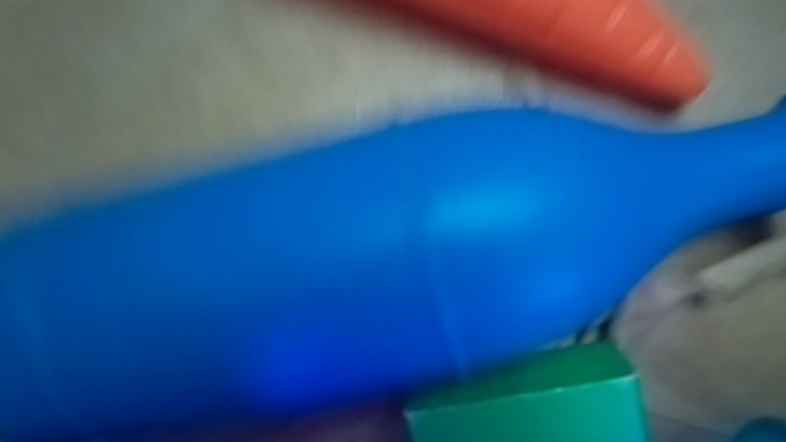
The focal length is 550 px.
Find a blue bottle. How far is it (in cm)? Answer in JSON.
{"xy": [398, 259], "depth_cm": 5.6}
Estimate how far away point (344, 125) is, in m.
0.085
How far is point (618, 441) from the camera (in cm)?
6.8
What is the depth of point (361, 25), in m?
0.085
